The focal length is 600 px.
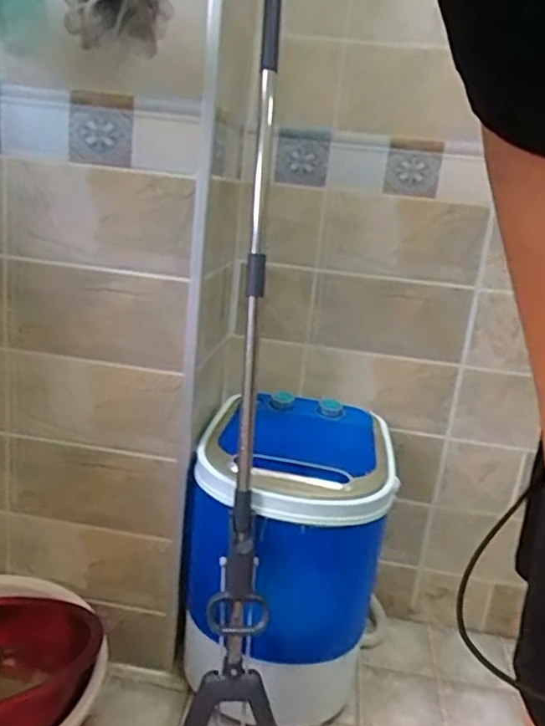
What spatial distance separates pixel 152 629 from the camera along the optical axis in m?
1.083

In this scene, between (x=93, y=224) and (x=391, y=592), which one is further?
(x=391, y=592)

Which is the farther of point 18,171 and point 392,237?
point 392,237

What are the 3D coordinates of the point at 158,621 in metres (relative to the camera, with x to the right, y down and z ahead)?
(-0.203, 0.462, 1.075)

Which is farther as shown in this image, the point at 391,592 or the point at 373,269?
the point at 391,592

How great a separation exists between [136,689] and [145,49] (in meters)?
1.017

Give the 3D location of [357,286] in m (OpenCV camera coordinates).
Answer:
(0.158, -0.143, 1.129)

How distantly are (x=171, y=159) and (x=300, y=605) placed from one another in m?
0.709

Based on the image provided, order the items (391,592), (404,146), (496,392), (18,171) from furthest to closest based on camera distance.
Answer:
(391,592)
(496,392)
(404,146)
(18,171)

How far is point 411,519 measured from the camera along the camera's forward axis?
1274 millimetres

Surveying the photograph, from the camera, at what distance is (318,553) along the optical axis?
96.5cm

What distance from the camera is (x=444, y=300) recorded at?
3.727ft

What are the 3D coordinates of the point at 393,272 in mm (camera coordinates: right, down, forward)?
(225, -169, 1127)

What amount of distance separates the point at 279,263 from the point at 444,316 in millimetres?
327

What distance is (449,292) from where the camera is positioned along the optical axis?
1133 mm

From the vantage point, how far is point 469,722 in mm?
1092

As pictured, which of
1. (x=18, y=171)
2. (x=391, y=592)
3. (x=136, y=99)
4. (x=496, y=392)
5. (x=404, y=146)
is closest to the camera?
(x=136, y=99)

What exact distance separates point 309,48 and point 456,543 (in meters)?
1.020

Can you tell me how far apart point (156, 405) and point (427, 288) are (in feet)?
1.782

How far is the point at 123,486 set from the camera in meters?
1.001

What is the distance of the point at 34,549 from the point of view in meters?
1.043

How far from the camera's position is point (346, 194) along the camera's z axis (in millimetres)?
1103

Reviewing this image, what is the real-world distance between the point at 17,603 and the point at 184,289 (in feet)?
2.071
